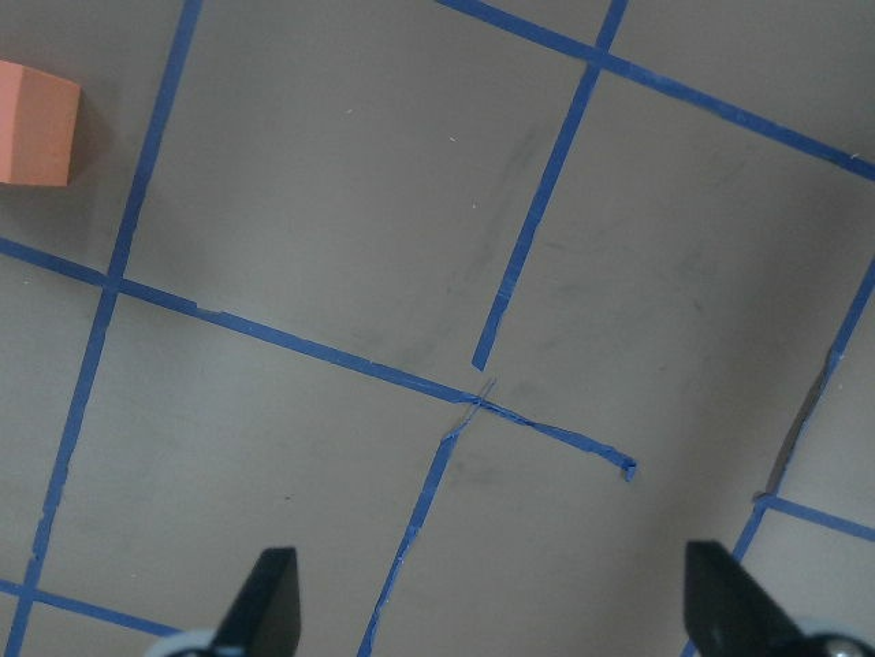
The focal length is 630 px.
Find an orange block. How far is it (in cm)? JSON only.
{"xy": [37, 101], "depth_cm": 34.8}
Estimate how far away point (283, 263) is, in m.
0.41
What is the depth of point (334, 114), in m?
0.40
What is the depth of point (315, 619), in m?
0.47
